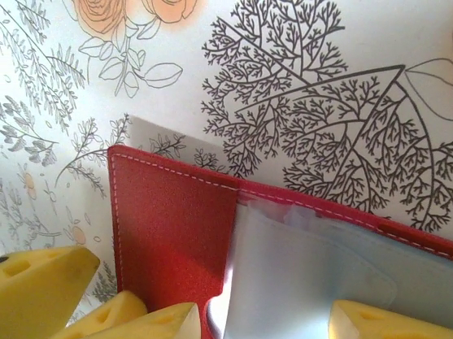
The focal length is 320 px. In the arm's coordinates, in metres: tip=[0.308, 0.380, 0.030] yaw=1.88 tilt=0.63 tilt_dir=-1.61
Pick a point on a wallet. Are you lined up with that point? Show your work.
Wallet: pixel (263, 255)
Where the gripper would land if lowered straight down: (280, 303)
Offset right in the picture ~ -0.006 m
Offset up in the picture ~ 0.014 m
Picture right, in the arm's axes = (cos(yaw), sin(yaw)) = (cos(1.88), sin(1.88)) = (-0.304, 0.953)
Picture up, in the arm's axes = (-sin(yaw), cos(yaw)) = (-0.953, -0.304)
Move = offset right * picture right + offset up * picture up = -0.006 * (-0.304, 0.953) + 0.014 * (-0.953, -0.304) = (-0.012, -0.010) m
New position = tip + move = (0.308, 0.380) + (-0.012, -0.010) = (0.296, 0.370) m
Distance to move = sqrt((-0.012)**2 + (-0.010)**2) = 0.016 m
Lined up (within 0.02 m)? 0.016 < 0.02, so yes
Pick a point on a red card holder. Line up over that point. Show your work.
Red card holder: pixel (174, 207)
Where the gripper would land if lowered straight down: (280, 303)
Offset right in the picture ~ -0.042 m
Offset up in the picture ~ 0.025 m
Picture right, in the arm's axes = (cos(yaw), sin(yaw)) = (cos(1.88), sin(1.88)) = (-0.304, 0.953)
Picture up, in the arm's axes = (-sin(yaw), cos(yaw)) = (-0.953, -0.304)
Move = offset right * picture right + offset up * picture up = -0.042 * (-0.304, 0.953) + 0.025 * (-0.953, -0.304) = (-0.011, -0.048) m
New position = tip + move = (0.308, 0.380) + (-0.011, -0.048) = (0.297, 0.332) m
Distance to move = sqrt((-0.011)**2 + (-0.048)**2) = 0.049 m
Lined up before moving (within 0.02 m)? 0.049 >= 0.02, so no
